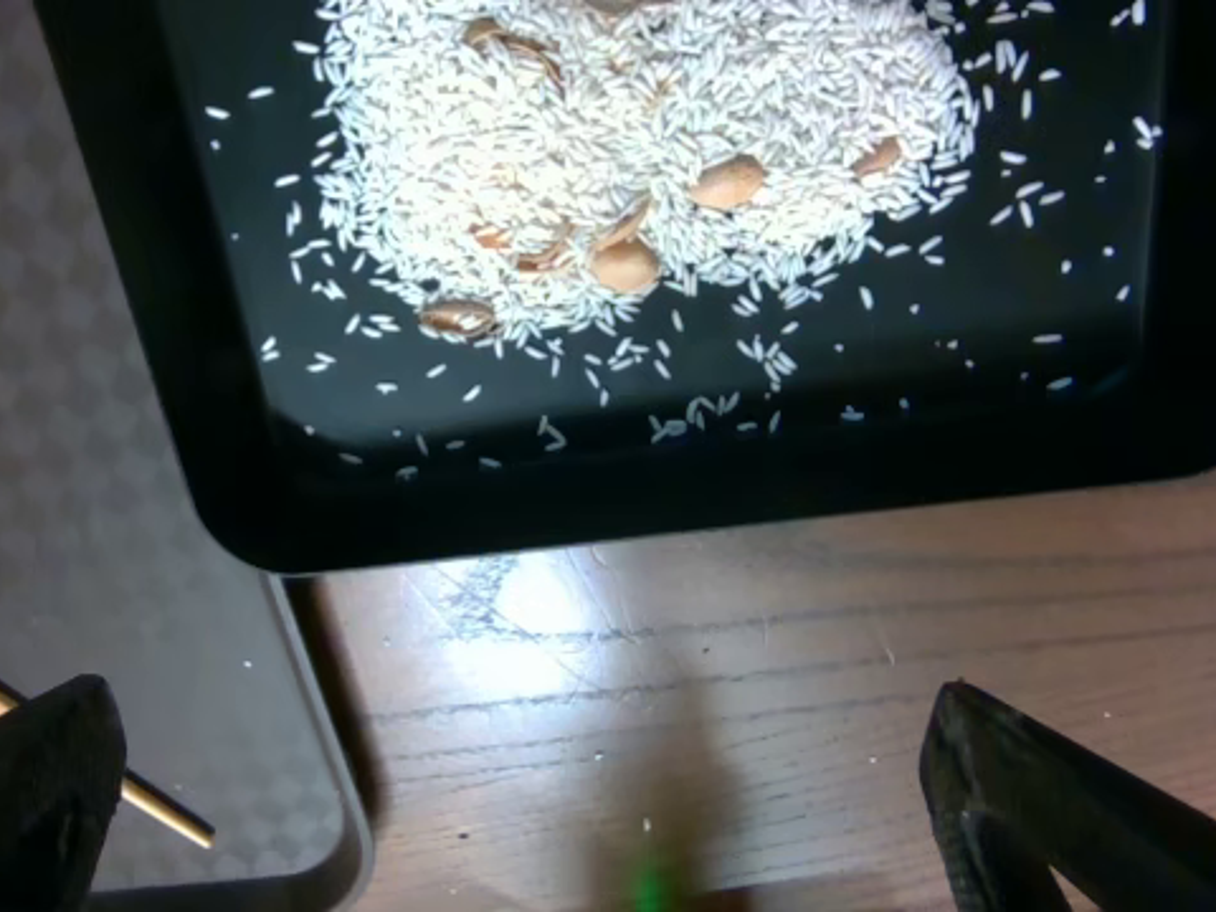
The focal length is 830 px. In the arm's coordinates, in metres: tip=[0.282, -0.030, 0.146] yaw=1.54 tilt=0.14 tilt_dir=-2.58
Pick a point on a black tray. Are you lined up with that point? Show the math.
Black tray: pixel (1181, 355)
Going straight down, the gripper lands at: (555, 406)
Offset right in the picture ~ 0.162 m
Offset up in the picture ~ 0.021 m
Picture right, in the arm's axes = (cos(yaw), sin(yaw)) = (cos(1.54), sin(1.54)) = (0.031, 1.000)
Picture up, in the arm's axes = (-sin(yaw), cos(yaw)) = (-1.000, 0.031)
Move = offset right * picture right + offset up * picture up = 0.162 * (0.031, 1.000) + 0.021 * (-1.000, 0.031) = (-0.016, 0.163) m
Target = tip + move = (0.282, -0.030) + (-0.016, 0.163) = (0.266, 0.133) m
Distance to move = sqrt((-0.016)**2 + 0.163**2) = 0.164 m
Lined up (within 0.02 m)? 0.164 >= 0.02, so no
